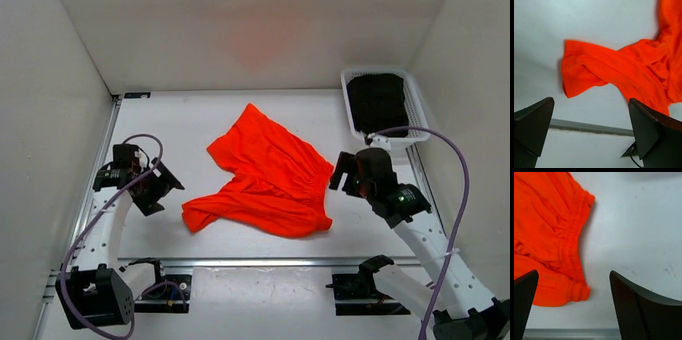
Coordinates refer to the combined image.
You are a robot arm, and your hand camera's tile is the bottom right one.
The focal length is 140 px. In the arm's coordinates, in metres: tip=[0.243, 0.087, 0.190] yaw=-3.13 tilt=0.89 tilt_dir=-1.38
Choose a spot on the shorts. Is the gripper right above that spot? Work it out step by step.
Shorts: at (519, 224)
Where the gripper would land: (594, 264)
Error right in the picture ≈ -0.190 m
Error up in the picture ≈ 0.098 m
Picture right, in the arm's axes = (cos(yaw), sin(yaw)) = (cos(-3.13), sin(-3.13)) = (-1.000, -0.012)
Picture up, in the arm's axes = (-sin(yaw), cos(yaw)) = (0.012, -1.000)
Move = error right · picture right + error up · picture up = -0.190 · (-1.000, -0.012) + 0.098 · (0.012, -1.000) = (0.191, -0.096) m
Goal = tip + move = (0.243, 0.087) + (0.191, -0.096) = (0.434, -0.009) m
Distance to move = √(0.191² + (-0.096)²) = 0.214 m
Lined up (within 0.02 m)? 0.214 ≥ 0.02, so no
